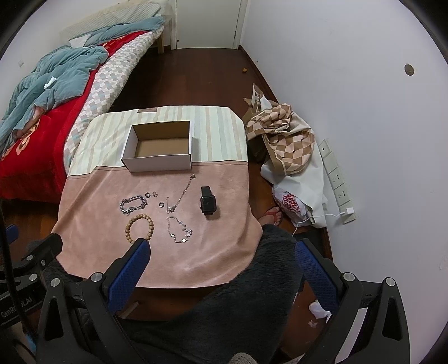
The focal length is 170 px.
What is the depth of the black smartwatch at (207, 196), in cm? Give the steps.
Physical size ≈ 6.9 cm
Edge pixels: (206, 186), (209, 215)
Size in pixels = √((209 − 206)² + (215 − 186)²) = 29 px
Depth = focal length × physical size / size in pixels = 170 × 6.9 / 29 = 40.4 cm
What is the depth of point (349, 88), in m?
0.516
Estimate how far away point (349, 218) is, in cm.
64.9
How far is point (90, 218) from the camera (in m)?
0.366
